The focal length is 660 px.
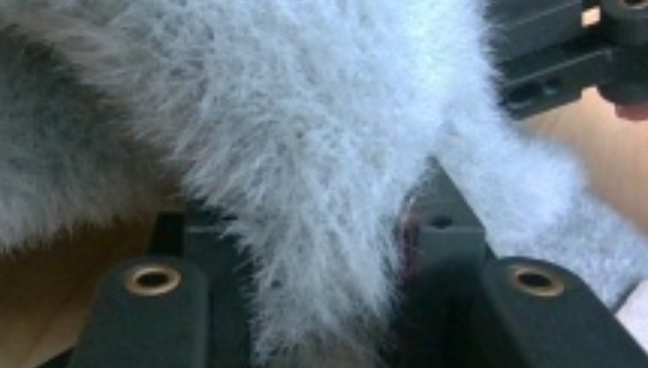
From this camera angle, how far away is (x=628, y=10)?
124 millimetres

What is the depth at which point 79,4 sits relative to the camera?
0.250 feet

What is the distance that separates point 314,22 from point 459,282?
36 mm

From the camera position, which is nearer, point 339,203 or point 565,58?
point 339,203

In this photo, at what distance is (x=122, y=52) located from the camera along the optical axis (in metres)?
0.078

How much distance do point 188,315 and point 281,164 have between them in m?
0.023

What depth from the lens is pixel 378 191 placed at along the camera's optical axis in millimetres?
85

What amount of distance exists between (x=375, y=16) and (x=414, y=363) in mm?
44

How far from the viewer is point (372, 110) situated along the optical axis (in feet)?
0.277

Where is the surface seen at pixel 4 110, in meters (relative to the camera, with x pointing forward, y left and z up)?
(0.113, 0.059, 0.014)

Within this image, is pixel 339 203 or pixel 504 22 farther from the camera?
pixel 504 22

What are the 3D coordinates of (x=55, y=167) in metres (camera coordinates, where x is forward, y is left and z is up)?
(0.113, 0.048, 0.003)

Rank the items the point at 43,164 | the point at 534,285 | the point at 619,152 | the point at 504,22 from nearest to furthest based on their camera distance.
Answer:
the point at 534,285 → the point at 43,164 → the point at 504,22 → the point at 619,152

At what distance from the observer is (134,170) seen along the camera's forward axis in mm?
117

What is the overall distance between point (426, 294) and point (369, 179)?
0.016 metres

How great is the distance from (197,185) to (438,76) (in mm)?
36

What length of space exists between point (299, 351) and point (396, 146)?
0.029 meters

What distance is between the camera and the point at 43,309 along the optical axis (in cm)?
12.3

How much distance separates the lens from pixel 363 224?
0.271 ft

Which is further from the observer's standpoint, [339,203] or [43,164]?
[43,164]

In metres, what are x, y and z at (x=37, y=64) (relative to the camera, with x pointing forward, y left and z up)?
(0.116, 0.053, 0.022)

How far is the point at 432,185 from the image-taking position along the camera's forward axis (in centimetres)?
9.3

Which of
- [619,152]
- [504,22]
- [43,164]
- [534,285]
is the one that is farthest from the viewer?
[619,152]
